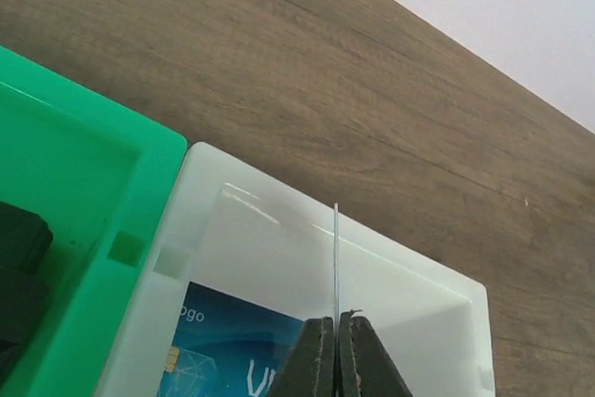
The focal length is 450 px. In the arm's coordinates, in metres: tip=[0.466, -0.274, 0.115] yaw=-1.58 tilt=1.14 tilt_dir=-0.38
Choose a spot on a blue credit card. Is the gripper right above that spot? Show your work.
Blue credit card: pixel (233, 343)
Spot straight below the gripper: (182, 392)
Error right in the picture: about 0.018 m
Error up in the picture: about 0.018 m
Picture right, in the arm's axes = (cos(yaw), sin(yaw)) = (cos(-1.58), sin(-1.58)) = (-0.009, -1.000)
Picture up, in the arm's axes = (-sin(yaw), cos(yaw)) = (1.000, -0.009)
Move = error right * picture right + error up * picture up = 0.018 * (-0.009, -1.000) + 0.018 * (1.000, -0.009) = (0.018, -0.018) m
New position = tip + move = (0.466, -0.274) + (0.018, -0.018) = (0.484, -0.292) m
Distance to move = sqrt(0.018^2 + (-0.018)^2) = 0.025 m
Lined up (within 0.02 m)? 0.025 >= 0.02, so no
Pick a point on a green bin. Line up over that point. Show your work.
Green bin: pixel (49, 148)
Spot straight below the gripper: (182, 392)
Error right in the picture: about -0.062 m
Error up in the picture: about 0.046 m
Picture right, in the arm's axes = (cos(yaw), sin(yaw)) = (cos(-1.58), sin(-1.58)) = (-0.009, -1.000)
Picture up, in the arm's axes = (-sin(yaw), cos(yaw)) = (1.000, -0.009)
Move = error right * picture right + error up * picture up = -0.062 * (-0.009, -1.000) + 0.046 * (1.000, -0.009) = (0.047, 0.062) m
New position = tip + move = (0.466, -0.274) + (0.047, 0.062) = (0.513, -0.212) m
Distance to move = sqrt(0.047^2 + 0.062^2) = 0.078 m
Lined up before the move (within 0.02 m)? 0.078 >= 0.02, so no
